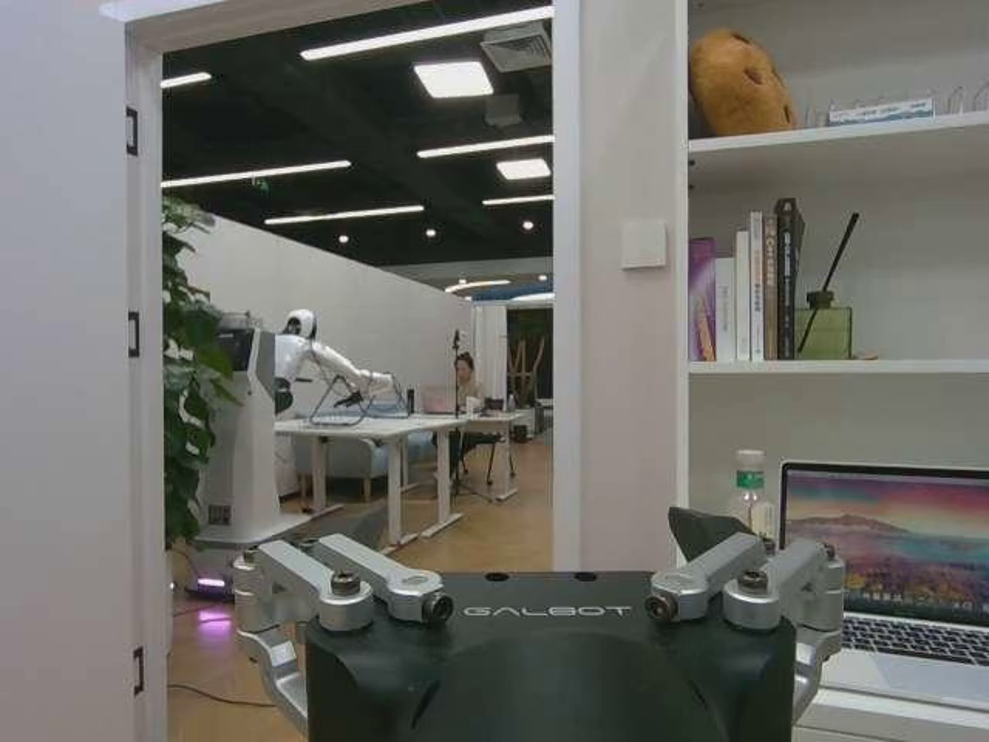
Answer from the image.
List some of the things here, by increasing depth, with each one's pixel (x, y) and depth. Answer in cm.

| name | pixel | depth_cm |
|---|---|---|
| silver laptop | [912, 541] | 75.0 |
| brown potato plush | [736, 87] | 91.4 |
| clear plastic bottle | [748, 503] | 93.0 |
| book | [790, 223] | 94.3 |
| book | [770, 221] | 95.1 |
| book | [756, 220] | 95.4 |
| book | [742, 258] | 96.3 |
| book | [725, 266] | 97.8 |
| book | [702, 251] | 98.7 |
| green glass diffuser bottle | [822, 330] | 98.8 |
| white light switch | [643, 241] | 118.8 |
| green leafy plant | [197, 368] | 225.6 |
| white humanoid robot | [240, 506] | 279.4 |
| white table | [393, 433] | 349.1 |
| white table | [493, 422] | 478.5 |
| gray sofa | [363, 459] | 482.2 |
| silver laptop | [439, 399] | 508.3 |

